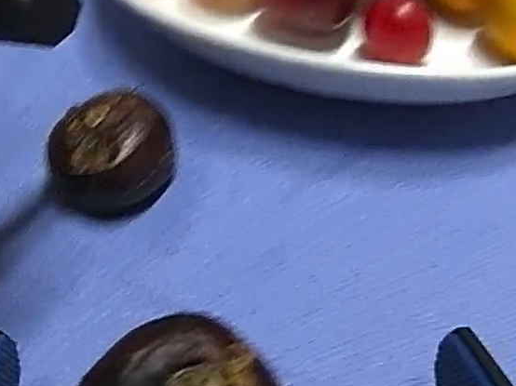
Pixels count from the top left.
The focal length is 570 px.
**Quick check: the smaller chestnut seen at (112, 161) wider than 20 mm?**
yes

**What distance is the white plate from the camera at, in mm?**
~159 mm

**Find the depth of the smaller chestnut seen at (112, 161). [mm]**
~164 mm

